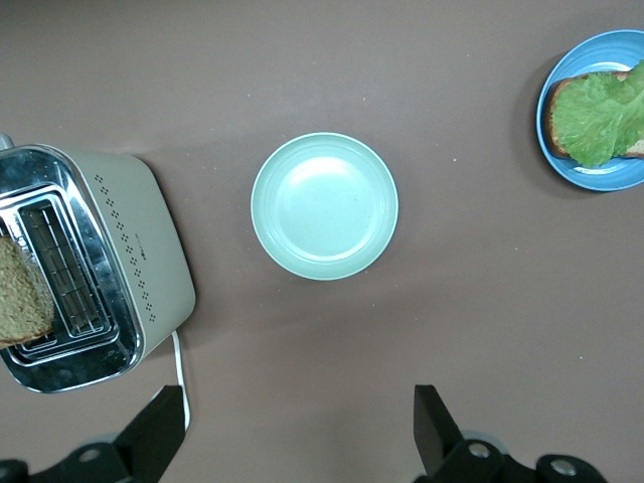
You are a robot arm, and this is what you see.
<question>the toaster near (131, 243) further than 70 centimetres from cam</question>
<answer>Nope</answer>
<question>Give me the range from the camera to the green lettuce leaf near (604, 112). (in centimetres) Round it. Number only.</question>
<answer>47</answer>
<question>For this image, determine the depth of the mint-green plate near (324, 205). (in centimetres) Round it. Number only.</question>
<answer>54</answer>
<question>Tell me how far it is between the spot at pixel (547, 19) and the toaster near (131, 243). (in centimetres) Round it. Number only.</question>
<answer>58</answer>
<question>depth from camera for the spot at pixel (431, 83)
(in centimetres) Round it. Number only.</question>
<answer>52</answer>
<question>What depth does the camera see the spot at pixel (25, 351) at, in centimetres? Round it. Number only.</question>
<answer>40</answer>
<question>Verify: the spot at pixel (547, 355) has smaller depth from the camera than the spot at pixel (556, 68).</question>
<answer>Nope</answer>
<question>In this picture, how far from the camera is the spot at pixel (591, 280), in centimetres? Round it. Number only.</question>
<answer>56</answer>
